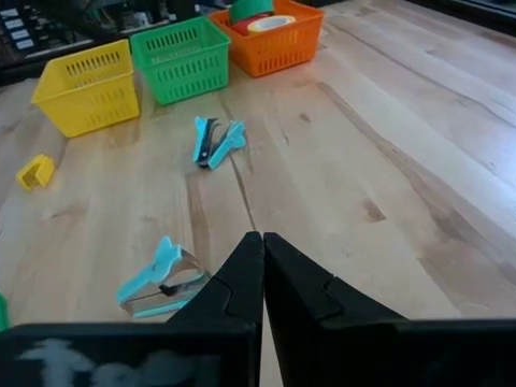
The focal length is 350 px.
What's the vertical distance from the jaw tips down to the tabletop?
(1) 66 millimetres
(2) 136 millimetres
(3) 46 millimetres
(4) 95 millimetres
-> 4
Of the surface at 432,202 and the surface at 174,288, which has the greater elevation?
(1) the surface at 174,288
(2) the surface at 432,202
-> 1
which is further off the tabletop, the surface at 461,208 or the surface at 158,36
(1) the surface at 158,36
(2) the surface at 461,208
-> 1
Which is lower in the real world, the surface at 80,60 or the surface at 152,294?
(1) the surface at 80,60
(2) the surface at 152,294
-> 2
